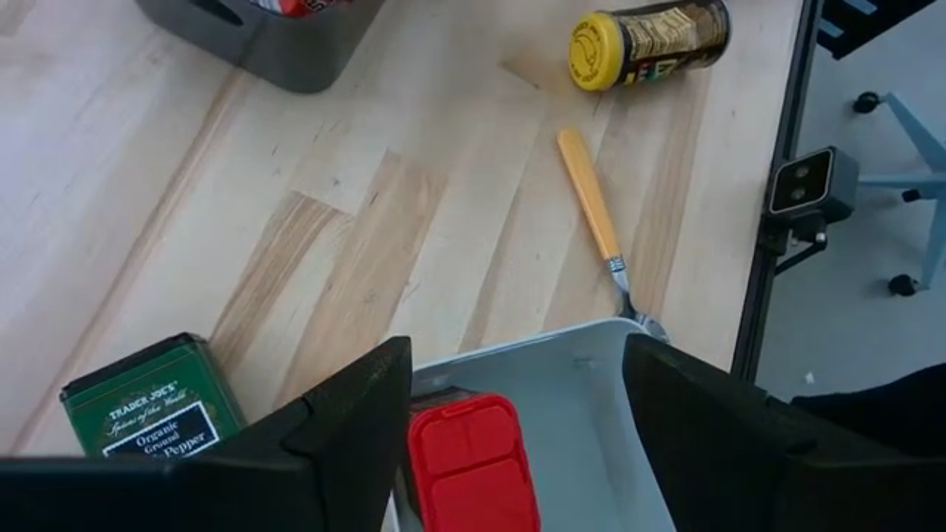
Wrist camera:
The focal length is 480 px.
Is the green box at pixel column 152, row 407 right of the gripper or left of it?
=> left
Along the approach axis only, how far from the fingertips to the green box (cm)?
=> about 8.6 centimeters
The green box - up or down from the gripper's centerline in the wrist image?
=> down
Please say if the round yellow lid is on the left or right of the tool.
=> right
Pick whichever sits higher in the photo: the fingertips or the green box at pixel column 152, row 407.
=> the fingertips
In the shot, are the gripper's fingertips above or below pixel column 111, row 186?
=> below
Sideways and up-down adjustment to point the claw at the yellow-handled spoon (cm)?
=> right 5.5 centimeters; up 2.2 centimeters
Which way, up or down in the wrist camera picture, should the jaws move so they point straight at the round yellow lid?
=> up
